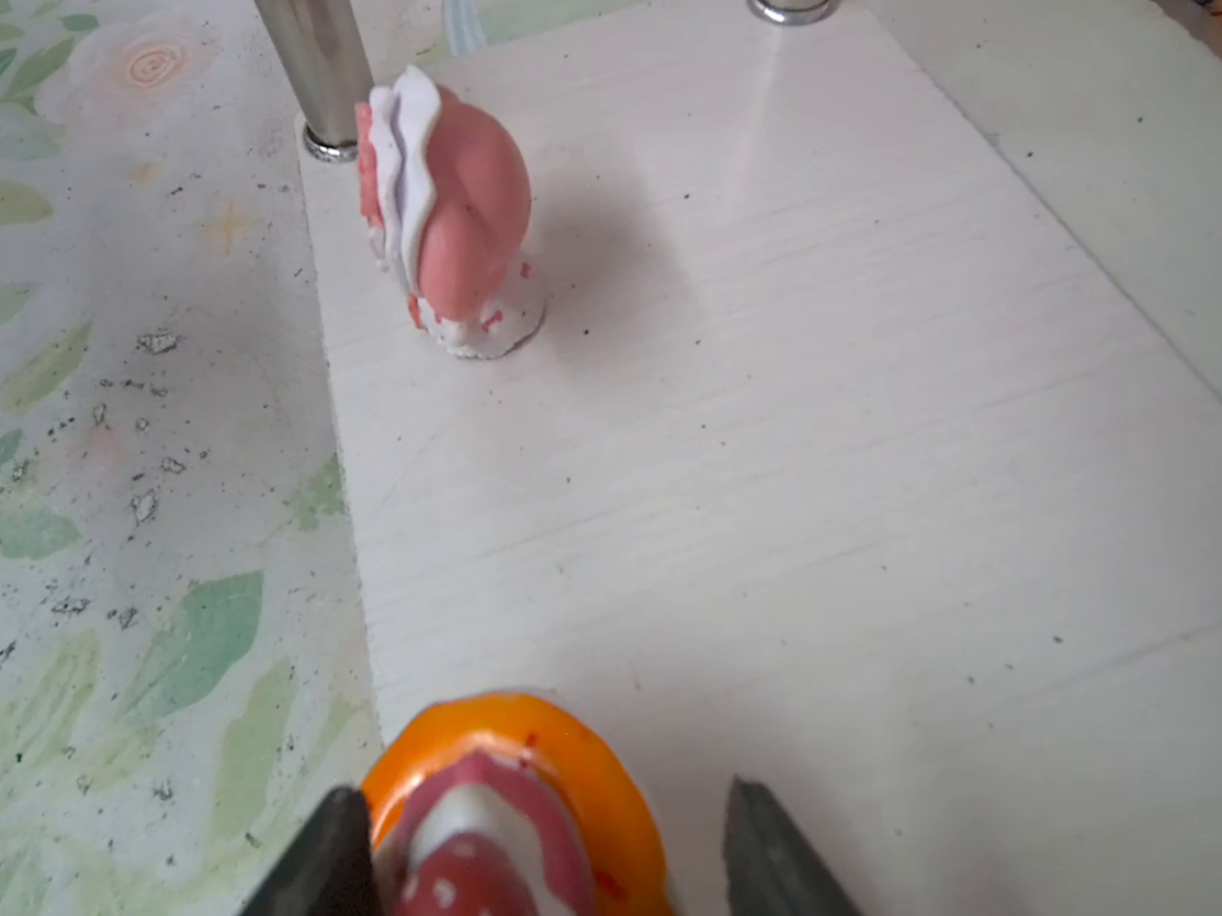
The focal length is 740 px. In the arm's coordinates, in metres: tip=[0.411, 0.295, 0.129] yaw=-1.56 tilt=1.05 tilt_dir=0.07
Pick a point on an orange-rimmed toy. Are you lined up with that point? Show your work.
Orange-rimmed toy: pixel (515, 849)
Where the gripper would land if lowered straight down: (536, 828)
Offset right in the picture ≈ 0.000 m
Offset up in the picture ≈ -0.004 m
Picture right, in the arm's axes = (cos(yaw), sin(yaw)) = (cos(-1.56), sin(-1.56)) = (0.011, -1.000)
Picture up, in the arm's axes = (-sin(yaw), cos(yaw)) = (1.000, 0.011)
Move = offset right × picture right + offset up × picture up = 0.000 × (0.011, -1.000) + (-0.004) × (1.000, 0.011) = (-0.004, 0.000) m
New position = tip + move = (0.411, 0.295) + (-0.004, 0.000) = (0.407, 0.295) m
Length of the move = √((-0.004)² + 0.000²) = 0.004 m
Lined up (within 0.02 m)? 0.004 < 0.02, so yes
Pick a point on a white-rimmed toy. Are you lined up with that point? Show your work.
White-rimmed toy: pixel (447, 213)
Where the gripper would land if lowered straight down: (536, 828)
Offset right in the picture ≈ -0.019 m
Offset up in the picture ≈ 0.104 m
Picture right, in the arm's axes = (cos(yaw), sin(yaw)) = (cos(-1.56), sin(-1.56)) = (0.011, -1.000)
Picture up, in the arm's axes = (-sin(yaw), cos(yaw)) = (1.000, 0.011)
Move = offset right × picture right + offset up × picture up = -0.019 × (0.011, -1.000) + 0.104 × (1.000, 0.011) = (0.104, 0.020) m
New position = tip + move = (0.411, 0.295) + (0.104, 0.020) = (0.515, 0.315) m
Length of the move = √(0.104² + 0.020²) = 0.106 m
Lined up (within 0.02 m)? 0.106 ≥ 0.02, so no
